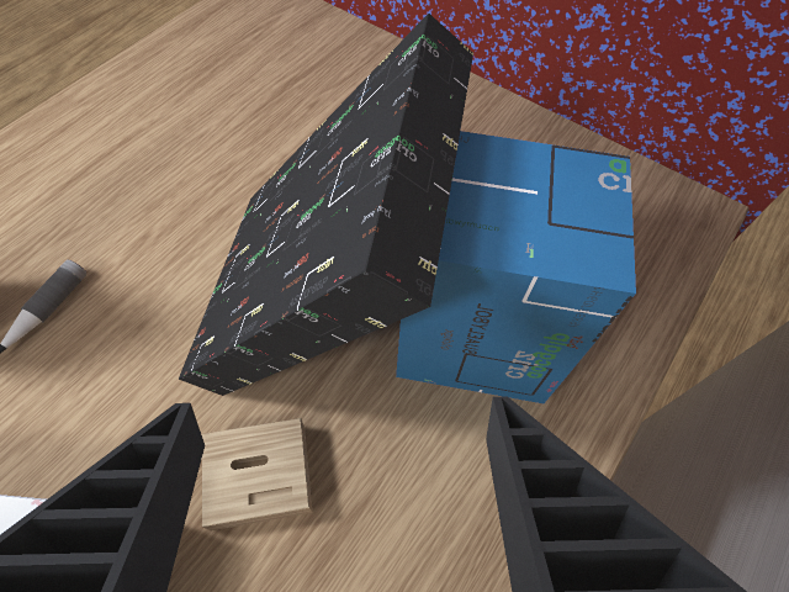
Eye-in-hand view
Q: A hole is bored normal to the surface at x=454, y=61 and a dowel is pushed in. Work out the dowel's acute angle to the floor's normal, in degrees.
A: 36°
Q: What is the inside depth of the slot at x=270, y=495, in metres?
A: 0.003 m
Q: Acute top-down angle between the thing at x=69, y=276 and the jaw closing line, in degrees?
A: 63°
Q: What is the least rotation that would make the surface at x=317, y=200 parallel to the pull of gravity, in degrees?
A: 36°
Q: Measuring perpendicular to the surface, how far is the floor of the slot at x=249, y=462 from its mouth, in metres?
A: 0.011 m
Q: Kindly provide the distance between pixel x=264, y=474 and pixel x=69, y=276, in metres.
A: 0.223 m
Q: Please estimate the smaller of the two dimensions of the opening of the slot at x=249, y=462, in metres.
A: 0.006 m
